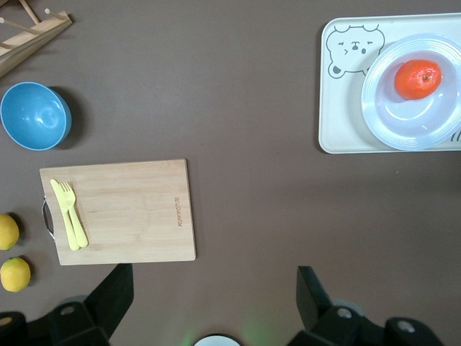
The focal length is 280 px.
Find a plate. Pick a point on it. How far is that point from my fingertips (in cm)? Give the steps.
Where the fingertips would meet: at (215, 281), depth ≈ 16.4 cm
Plate: at (410, 125), depth ≈ 58.4 cm
Forward = object depth - fingertip depth = 58.4 - 16.4 = 42.0 cm
Right of the fingertips ≈ 38.6 cm
Down from the fingertips ≈ -16.8 cm
Straight-line distance = √(forward² + right² + down²) = √(42.0² + 38.6² + (-16.8)²) = 59.5 cm
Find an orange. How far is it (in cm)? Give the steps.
Pixel: (418, 77)
Opposite edges: (418, 60), (418, 99)
Span in pixels = 99 - 60 = 39 px
Real span ≈ 7.2 cm
Depth = focal length · real span / span in pixels = 280 · 7.2 / 39 = 51.7 cm
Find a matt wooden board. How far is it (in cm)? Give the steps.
Pixel: (133, 205)
Opposite edges: (52, 218), (190, 209)
Span in pixels = √((190 - 52)² + (218 - 209)²) = 138 px
Real span ≈ 32.2 cm
Depth = focal length · real span / span in pixels = 280 · 32.2 / 138 = 65.3 cm
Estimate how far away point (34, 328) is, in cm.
10.1
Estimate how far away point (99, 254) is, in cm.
65.7
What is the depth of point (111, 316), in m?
0.12
